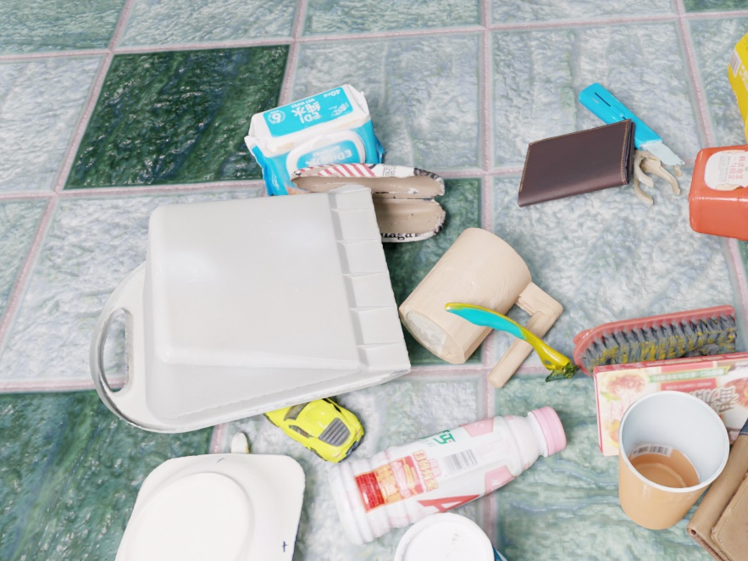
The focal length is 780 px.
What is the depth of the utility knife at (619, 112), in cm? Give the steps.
Opposite edges: (583, 88), (679, 166)
Real span across the view: about 13.5 cm
Span in the image = sqrt((679 - 583)^2 + (166 - 88)^2) = 124 px
Depth = focal length * real span / span in the image = 780 * 13.5 / 124 = 84.9 cm
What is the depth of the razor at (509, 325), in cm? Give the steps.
Opposite edges: (463, 303), (570, 377)
Real span across the view: about 11.6 cm
Span in the image = sqrt((570 - 463)^2 + (377 - 303)^2) = 130 px
Depth = focal length * real span / span in the image = 780 * 11.6 / 130 = 69.6 cm
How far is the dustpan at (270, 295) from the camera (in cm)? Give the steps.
Opposite edges: (90, 343), (390, 274)
Real span across the view: about 28.8 cm
Span in the image = sqrt((390 - 90)^2 + (343 - 274)^2) = 308 px
Depth = focal length * real span / span in the image = 780 * 28.8 / 308 = 72.9 cm
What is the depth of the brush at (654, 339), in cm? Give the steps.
Opposite edges: (573, 353), (736, 327)
Real span across the view: about 15.0 cm
Span in the image = sqrt((736 - 573)^2 + (353 - 327)^2) = 165 px
Depth = focal length * real span / span in the image = 780 * 15.0 / 165 = 70.9 cm
